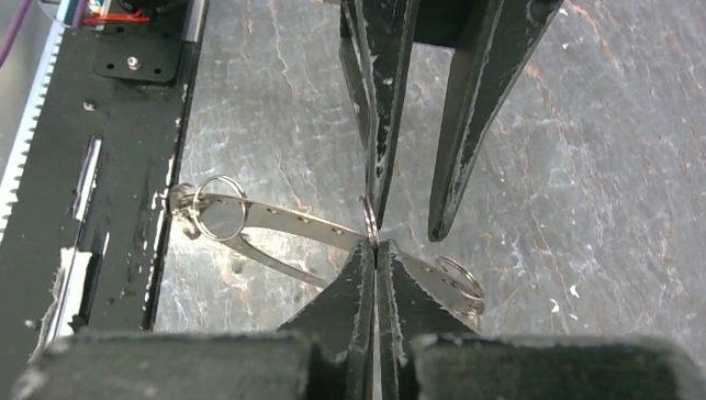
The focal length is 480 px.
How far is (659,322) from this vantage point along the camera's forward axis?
16.09 inches

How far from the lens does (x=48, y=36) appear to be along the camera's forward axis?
0.444 meters

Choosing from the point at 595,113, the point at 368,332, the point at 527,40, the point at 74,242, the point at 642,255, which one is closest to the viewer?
the point at 368,332

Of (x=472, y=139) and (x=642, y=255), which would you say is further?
(x=642, y=255)

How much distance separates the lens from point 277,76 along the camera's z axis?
1.491 feet

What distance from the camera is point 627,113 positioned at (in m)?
0.480

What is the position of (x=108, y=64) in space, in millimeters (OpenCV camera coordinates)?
(-216, -120, 430)

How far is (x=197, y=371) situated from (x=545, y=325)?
0.418 m

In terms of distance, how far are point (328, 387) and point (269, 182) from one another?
382 millimetres

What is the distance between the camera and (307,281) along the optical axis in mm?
391

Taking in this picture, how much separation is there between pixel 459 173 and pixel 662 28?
534mm

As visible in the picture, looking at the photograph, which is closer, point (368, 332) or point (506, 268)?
point (368, 332)

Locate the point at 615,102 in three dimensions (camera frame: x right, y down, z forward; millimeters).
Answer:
(278, -103, 483)

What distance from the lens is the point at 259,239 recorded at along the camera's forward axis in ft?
1.318

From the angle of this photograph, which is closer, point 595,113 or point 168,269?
point 168,269

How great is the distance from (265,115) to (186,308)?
7.07 inches

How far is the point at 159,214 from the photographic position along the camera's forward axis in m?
0.401

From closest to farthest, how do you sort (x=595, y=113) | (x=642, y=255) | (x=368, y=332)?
(x=368, y=332) → (x=642, y=255) → (x=595, y=113)

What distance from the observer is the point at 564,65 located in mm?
493

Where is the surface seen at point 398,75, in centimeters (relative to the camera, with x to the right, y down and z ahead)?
(1.3, -3.6, 13.7)

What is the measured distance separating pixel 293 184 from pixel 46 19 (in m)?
0.279

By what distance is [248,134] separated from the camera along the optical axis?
0.432 meters

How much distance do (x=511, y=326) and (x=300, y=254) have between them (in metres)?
0.189
